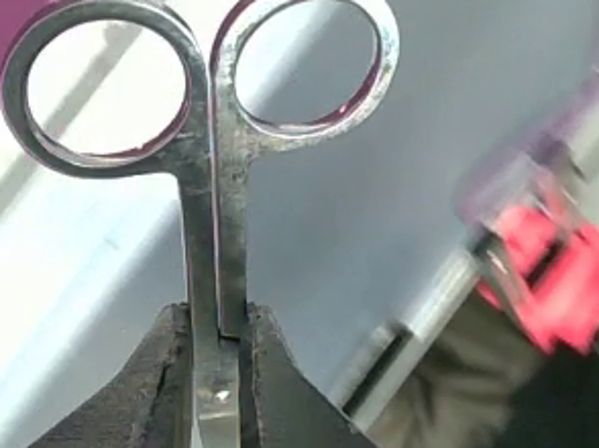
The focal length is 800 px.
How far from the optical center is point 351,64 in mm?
475

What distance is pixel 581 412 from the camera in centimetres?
100.6

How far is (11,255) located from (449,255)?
1.628 ft

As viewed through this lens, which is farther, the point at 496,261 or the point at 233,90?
the point at 496,261

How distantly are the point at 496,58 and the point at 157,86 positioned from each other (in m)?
0.343

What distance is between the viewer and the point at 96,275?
0.400 meters

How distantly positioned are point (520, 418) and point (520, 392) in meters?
0.037

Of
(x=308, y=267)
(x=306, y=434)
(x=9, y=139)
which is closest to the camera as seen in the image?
(x=306, y=434)

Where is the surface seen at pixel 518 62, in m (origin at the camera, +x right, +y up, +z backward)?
(0.181, 0.135, -0.658)

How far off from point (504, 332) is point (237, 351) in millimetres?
1009

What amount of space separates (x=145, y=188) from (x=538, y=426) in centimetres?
77.6

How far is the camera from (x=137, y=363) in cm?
10.8

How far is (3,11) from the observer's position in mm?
280

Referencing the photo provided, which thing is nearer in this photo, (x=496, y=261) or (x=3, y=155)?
(x=3, y=155)

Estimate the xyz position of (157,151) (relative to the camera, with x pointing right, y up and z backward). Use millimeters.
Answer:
(-21, 11, -115)

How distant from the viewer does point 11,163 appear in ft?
1.059

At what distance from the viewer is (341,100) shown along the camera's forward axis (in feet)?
1.601

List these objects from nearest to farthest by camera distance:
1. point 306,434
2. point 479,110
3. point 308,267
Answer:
1. point 306,434
2. point 308,267
3. point 479,110

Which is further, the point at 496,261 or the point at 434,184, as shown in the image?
the point at 496,261

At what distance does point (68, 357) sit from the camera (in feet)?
1.368

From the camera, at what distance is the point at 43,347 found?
0.398 meters

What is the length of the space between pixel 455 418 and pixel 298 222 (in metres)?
0.599

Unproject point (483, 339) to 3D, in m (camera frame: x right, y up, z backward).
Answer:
(0.243, -0.151, -1.072)
